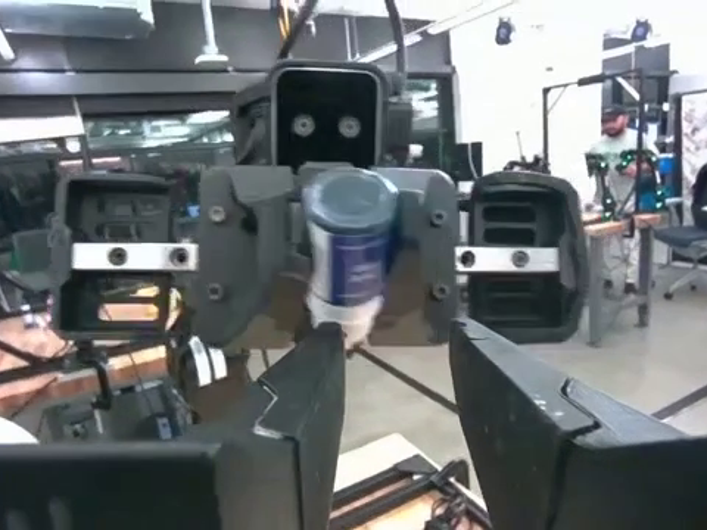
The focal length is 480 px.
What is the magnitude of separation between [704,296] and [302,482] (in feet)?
16.719

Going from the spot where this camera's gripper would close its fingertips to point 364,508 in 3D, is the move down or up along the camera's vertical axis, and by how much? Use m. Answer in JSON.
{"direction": "down", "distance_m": 0.389}

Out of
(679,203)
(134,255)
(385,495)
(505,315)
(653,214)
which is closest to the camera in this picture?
(134,255)

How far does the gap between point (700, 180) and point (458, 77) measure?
247.4 cm

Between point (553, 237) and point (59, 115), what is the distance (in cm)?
500.7

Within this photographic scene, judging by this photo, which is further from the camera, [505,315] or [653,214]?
[653,214]

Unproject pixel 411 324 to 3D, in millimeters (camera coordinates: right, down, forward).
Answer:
(19, 20, 158)

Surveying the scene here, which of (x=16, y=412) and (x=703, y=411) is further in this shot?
(x=703, y=411)

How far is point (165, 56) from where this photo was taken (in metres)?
4.480

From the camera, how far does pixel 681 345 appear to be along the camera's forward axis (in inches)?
127.33

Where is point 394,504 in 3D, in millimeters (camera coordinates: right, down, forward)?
(69, 403, 806)

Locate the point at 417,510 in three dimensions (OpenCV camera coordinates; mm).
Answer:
(107, 407, 793)

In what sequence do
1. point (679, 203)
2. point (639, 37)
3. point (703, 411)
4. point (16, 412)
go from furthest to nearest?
point (639, 37)
point (679, 203)
point (703, 411)
point (16, 412)

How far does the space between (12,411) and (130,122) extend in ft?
11.709

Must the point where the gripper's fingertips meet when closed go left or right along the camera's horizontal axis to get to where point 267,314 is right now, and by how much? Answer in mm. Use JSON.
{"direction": "left", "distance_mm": 40}

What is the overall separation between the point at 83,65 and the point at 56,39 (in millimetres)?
277

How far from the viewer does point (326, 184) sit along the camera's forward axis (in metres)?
0.103

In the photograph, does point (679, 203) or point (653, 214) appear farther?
point (679, 203)

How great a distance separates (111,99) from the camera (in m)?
4.353

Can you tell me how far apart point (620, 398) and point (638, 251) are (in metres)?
1.513

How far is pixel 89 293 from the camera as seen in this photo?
0.159 meters

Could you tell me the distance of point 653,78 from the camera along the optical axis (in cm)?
416.8

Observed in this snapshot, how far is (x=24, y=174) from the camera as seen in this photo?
12.306 ft

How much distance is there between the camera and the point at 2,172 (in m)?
3.712

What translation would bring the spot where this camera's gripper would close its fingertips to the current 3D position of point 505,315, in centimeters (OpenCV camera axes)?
(4.6, 0.2, 7.4)

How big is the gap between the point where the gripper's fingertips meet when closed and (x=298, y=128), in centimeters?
11.2

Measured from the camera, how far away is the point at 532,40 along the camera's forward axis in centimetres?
468.6
